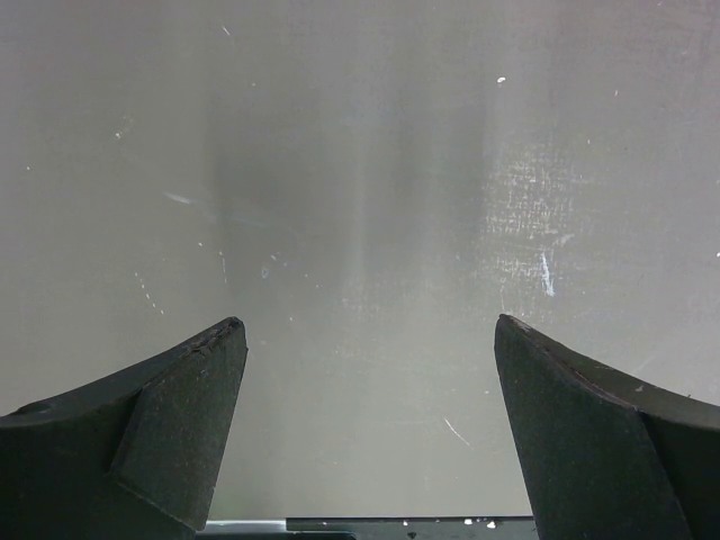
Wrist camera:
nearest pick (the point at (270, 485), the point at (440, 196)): point at (440, 196)
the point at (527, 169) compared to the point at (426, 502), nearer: point at (527, 169)
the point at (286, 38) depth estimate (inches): 8.8
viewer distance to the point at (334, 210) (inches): 9.8
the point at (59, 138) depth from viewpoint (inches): 9.2
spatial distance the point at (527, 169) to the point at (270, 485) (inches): 10.2
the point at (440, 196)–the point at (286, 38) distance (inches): 4.5
